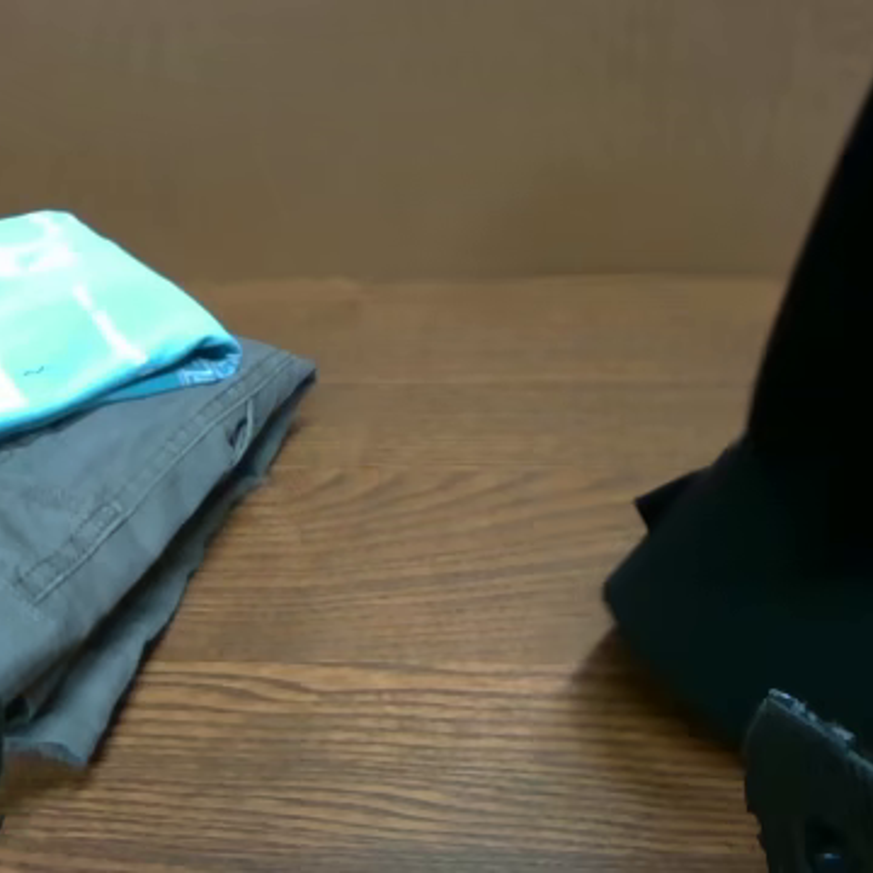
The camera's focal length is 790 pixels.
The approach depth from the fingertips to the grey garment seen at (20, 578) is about 130 mm.
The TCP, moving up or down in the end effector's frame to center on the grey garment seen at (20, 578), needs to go 75 mm down.
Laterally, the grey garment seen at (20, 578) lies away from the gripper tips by 112 mm to the left.
